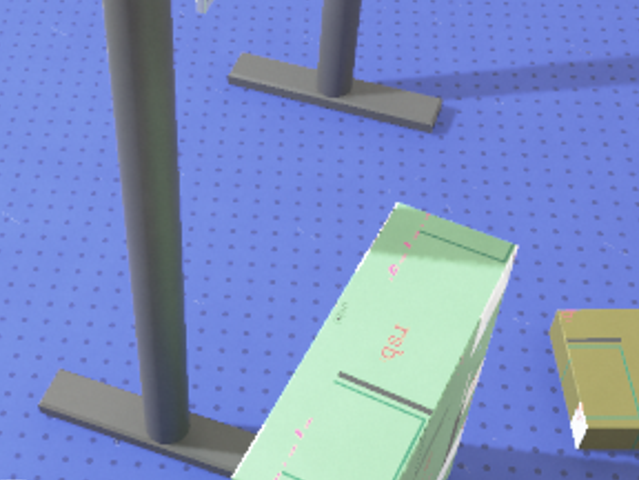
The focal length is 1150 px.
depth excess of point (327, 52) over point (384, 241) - 31.8 cm.
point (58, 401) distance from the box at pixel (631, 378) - 34.1 cm.
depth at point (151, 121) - 48.1 cm.
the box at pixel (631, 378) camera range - 71.0 cm.
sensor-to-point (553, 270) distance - 79.6 cm.
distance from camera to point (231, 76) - 89.3 cm.
